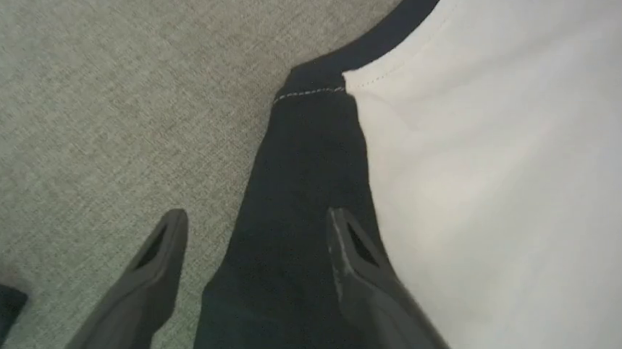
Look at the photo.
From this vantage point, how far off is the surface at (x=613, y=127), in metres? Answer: 0.181 m.
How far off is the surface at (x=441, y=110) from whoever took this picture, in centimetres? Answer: 17.3 cm.
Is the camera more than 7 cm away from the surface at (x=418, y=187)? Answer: Yes.
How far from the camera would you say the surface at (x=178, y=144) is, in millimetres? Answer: 151 mm.
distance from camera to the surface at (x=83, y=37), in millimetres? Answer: 165 mm.
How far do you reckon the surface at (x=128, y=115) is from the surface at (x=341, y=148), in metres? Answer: 0.096 m.
